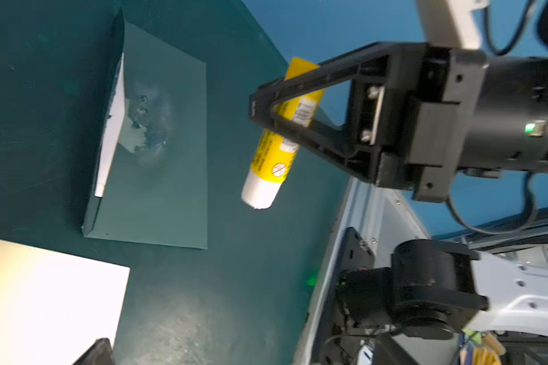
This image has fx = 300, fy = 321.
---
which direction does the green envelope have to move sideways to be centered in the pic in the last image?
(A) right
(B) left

A

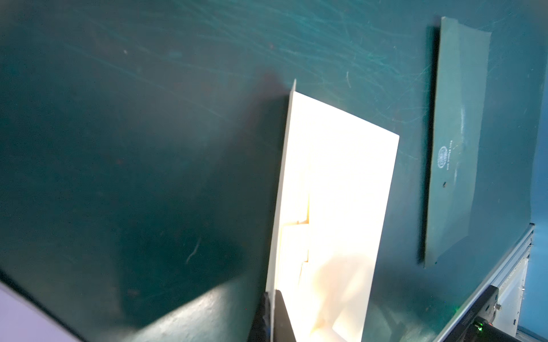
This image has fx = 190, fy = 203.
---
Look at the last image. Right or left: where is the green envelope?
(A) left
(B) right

B

